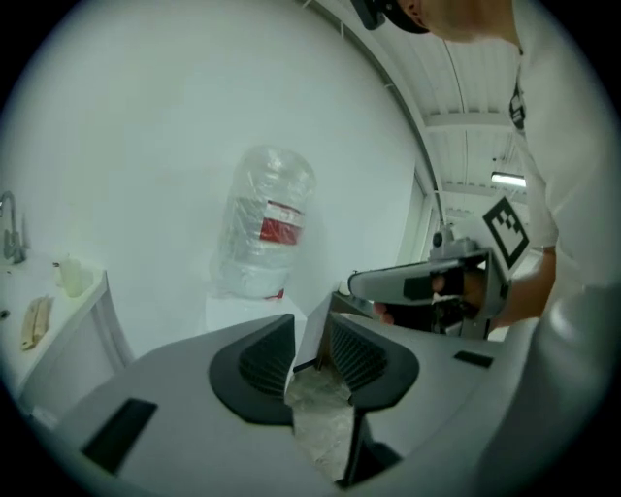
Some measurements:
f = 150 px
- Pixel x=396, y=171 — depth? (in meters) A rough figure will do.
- 1.22 meters
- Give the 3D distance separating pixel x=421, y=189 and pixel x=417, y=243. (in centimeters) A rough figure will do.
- 114 centimeters
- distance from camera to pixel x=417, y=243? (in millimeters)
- 2762 millimeters
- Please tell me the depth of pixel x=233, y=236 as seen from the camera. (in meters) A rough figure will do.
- 0.33 meters
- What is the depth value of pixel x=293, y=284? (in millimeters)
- 741 millimeters
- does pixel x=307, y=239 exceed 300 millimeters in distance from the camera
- yes
